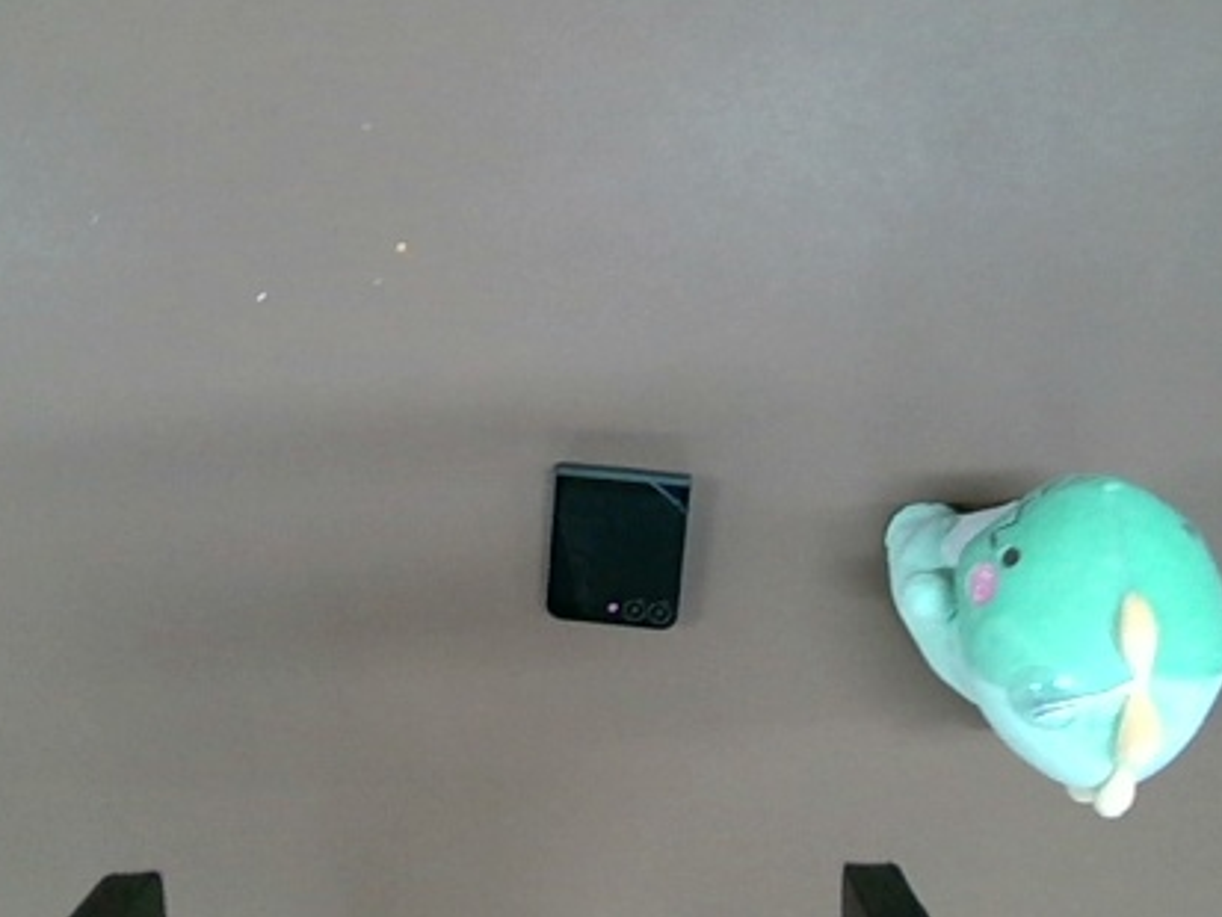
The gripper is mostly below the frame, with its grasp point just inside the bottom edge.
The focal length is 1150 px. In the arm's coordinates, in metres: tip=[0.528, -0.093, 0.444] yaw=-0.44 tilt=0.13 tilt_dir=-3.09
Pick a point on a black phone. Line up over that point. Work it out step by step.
Black phone: at (616, 539)
Going straight down, the gripper lands at: (652, 434)
Offset right in the picture ≈ -0.018 m
Offset up in the picture ≈ -0.055 m
Picture right, in the arm's axes = (cos(yaw), sin(yaw)) = (cos(-0.44), sin(-0.44)) = (0.905, -0.426)
Picture up, in the arm's axes = (-sin(yaw), cos(yaw)) = (0.426, 0.905)
Move = offset right * picture right + offset up * picture up = -0.018 * (0.905, -0.426) + (-0.055) * (0.426, 0.905) = (-0.040, -0.042) m
Target = tip + move = (0.528, -0.093) + (-0.040, -0.042) = (0.488, -0.135) m
Distance to move = sqrt((-0.040)^2 + (-0.042)^2) = 0.058 m
Lined up already (within 0.02 m)? 0.058 >= 0.02, so no
